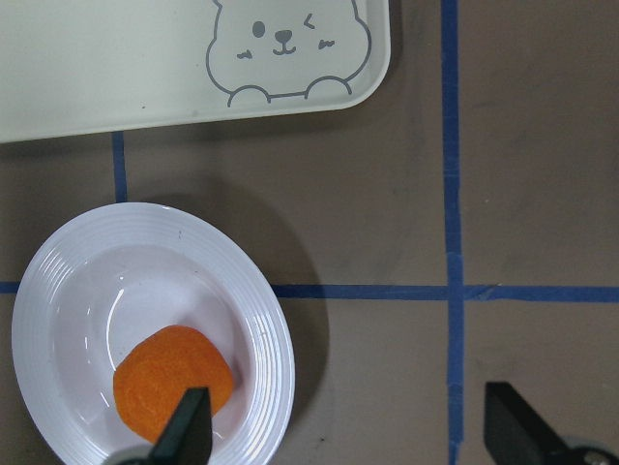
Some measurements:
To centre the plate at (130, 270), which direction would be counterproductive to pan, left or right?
Right.
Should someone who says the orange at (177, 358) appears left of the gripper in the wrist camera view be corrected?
No.
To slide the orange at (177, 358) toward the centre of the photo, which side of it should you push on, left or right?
Left.
